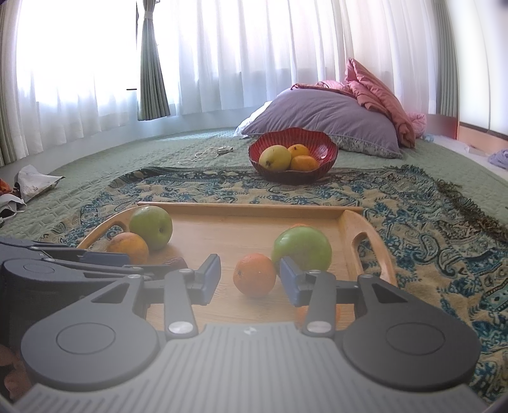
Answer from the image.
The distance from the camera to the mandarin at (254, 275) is 202 millimetres.
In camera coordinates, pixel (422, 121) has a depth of 1045 millimetres.
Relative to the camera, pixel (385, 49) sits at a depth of 1179 millimetres.
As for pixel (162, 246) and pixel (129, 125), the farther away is pixel (129, 125).
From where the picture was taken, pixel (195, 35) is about 1413 millimetres away.
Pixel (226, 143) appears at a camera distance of 1090 millimetres.
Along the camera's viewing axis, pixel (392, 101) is 828 millimetres out.
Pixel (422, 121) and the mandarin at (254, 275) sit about 1401 millimetres from each other.
